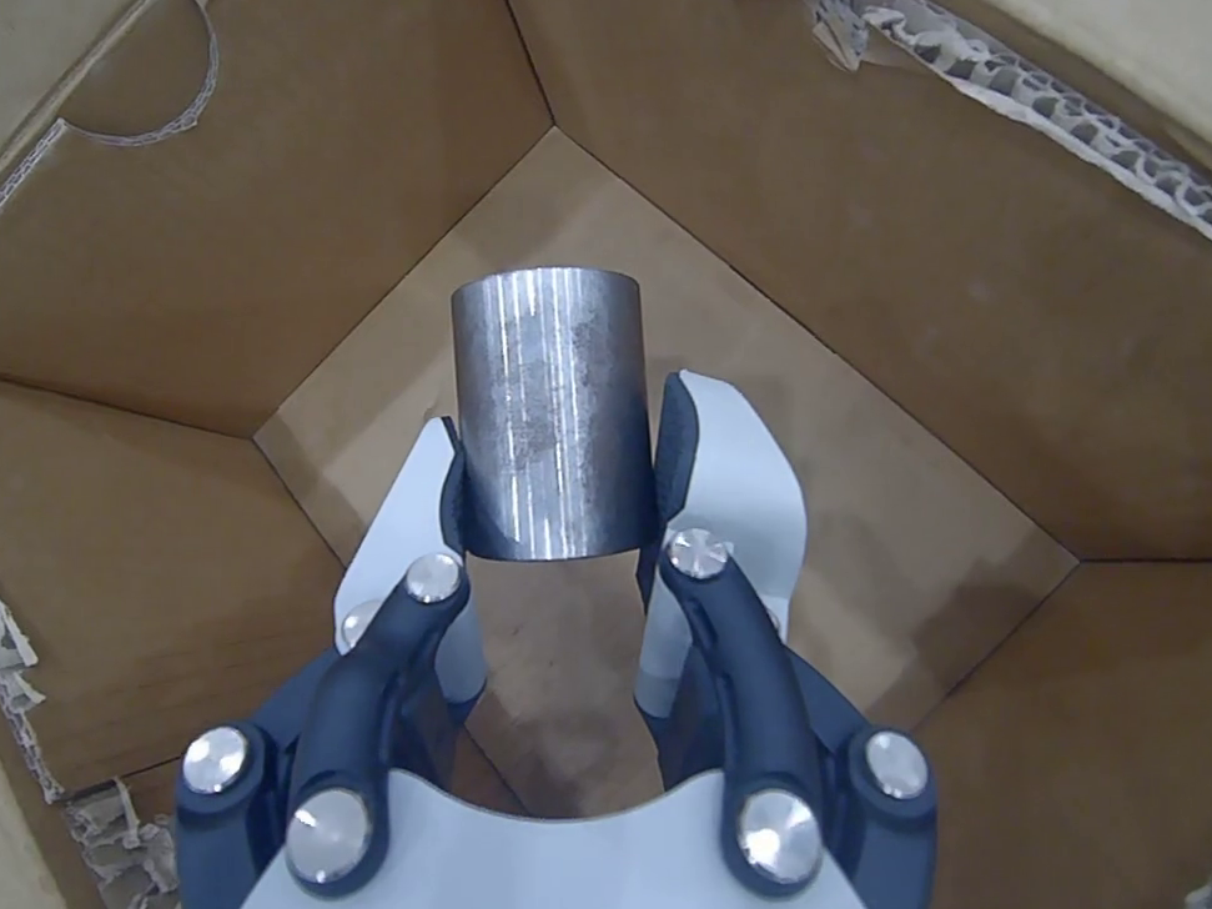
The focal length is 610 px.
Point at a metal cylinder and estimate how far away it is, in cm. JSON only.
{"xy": [553, 408], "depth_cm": 10.9}
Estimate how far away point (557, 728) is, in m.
0.238
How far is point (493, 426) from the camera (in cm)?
11.1
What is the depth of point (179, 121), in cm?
17.4
